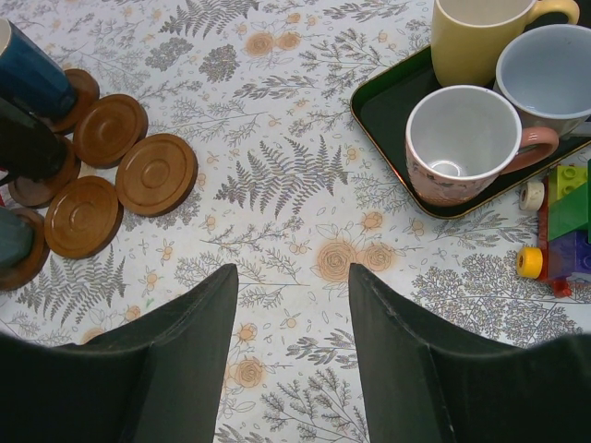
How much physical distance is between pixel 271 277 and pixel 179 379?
307 mm

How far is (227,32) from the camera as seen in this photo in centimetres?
50.3

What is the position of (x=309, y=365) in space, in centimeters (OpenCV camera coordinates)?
(1.3, 13.5, 34.7)

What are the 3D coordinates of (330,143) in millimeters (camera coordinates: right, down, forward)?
(39, -93, 413)

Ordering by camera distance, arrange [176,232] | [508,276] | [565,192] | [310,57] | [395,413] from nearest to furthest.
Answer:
[395,413], [565,192], [508,276], [176,232], [310,57]

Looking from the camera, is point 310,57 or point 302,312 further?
point 310,57

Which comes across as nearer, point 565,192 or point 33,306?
point 565,192

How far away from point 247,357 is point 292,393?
5.6 centimetres

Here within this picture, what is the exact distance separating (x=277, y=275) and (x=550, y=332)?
25.3cm

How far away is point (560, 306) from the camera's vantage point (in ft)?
1.03

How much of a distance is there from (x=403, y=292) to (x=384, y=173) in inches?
4.95

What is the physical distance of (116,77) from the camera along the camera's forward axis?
1.730 feet

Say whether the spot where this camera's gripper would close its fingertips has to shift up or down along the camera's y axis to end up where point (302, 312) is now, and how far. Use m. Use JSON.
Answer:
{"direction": "down", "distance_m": 0.068}

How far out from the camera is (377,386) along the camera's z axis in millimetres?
97

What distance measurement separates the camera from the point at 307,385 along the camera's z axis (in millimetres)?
343

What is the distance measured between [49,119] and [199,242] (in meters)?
0.31

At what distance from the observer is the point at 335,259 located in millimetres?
372

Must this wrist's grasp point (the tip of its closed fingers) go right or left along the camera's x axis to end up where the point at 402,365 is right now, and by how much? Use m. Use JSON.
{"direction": "right", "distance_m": 0.023}

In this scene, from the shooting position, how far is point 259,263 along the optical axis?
0.39m

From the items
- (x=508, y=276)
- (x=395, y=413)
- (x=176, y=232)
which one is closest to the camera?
(x=395, y=413)

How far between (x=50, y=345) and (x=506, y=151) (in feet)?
1.67

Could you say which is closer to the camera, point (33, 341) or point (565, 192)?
point (565, 192)

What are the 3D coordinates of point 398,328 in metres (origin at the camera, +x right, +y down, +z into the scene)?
(0.023, 0.023, 0.082)

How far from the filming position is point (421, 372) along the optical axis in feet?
0.21

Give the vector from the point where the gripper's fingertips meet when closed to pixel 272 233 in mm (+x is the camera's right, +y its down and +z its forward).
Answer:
(-24, -10, 248)

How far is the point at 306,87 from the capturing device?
444 mm

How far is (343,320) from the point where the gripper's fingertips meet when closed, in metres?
0.22
